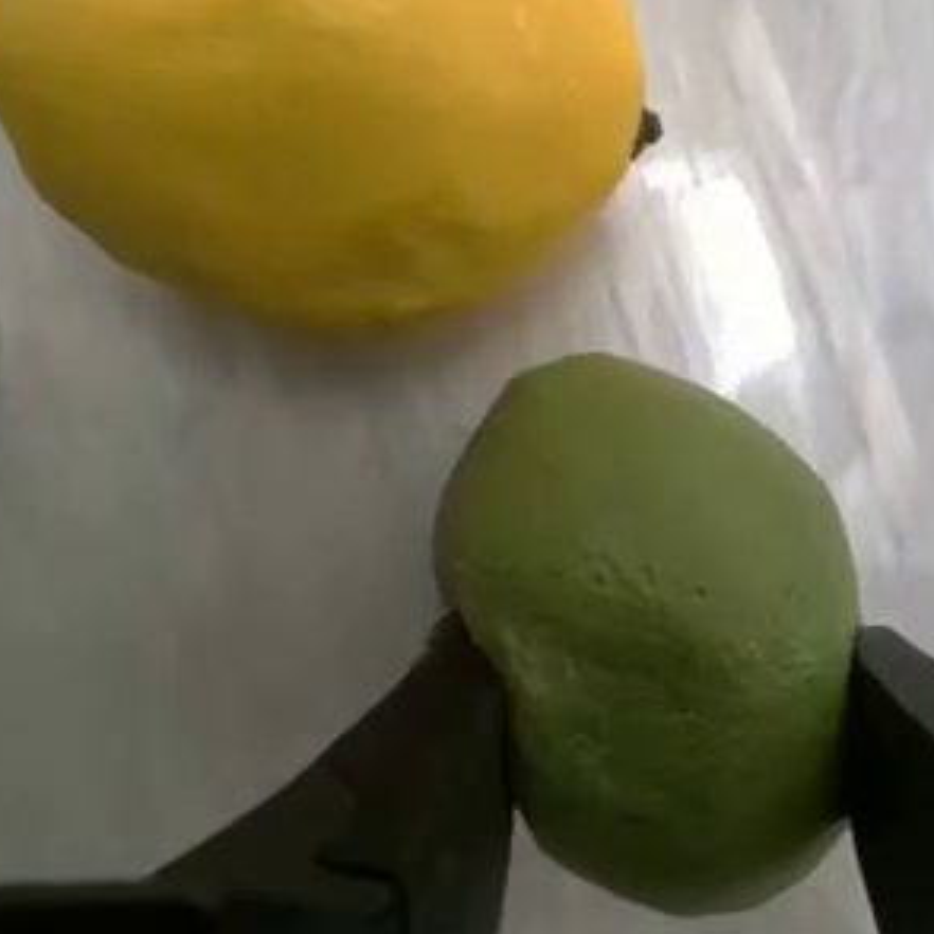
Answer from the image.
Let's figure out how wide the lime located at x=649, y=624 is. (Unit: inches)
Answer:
1.4 in
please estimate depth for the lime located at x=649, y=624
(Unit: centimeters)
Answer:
9.0 cm
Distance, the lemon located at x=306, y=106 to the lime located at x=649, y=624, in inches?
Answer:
2.1 in
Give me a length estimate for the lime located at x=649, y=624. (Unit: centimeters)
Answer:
5.6 cm
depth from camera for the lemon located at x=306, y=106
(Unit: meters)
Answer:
0.090 m
